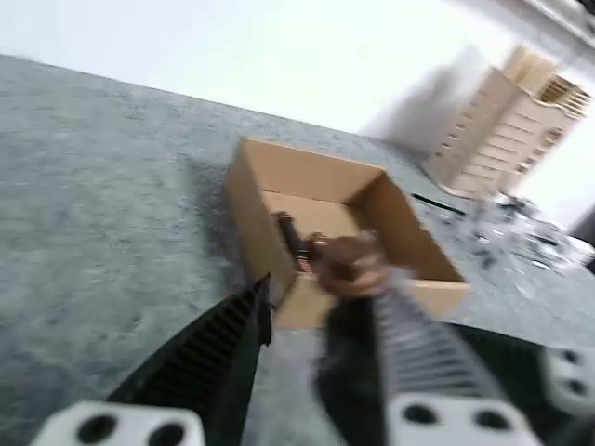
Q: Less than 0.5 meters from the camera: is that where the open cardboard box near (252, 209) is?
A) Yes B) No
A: A
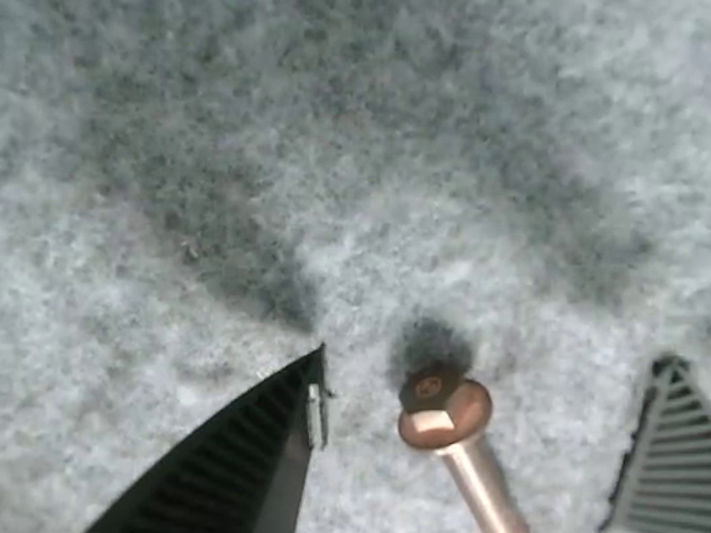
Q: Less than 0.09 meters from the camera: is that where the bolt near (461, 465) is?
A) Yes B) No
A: B
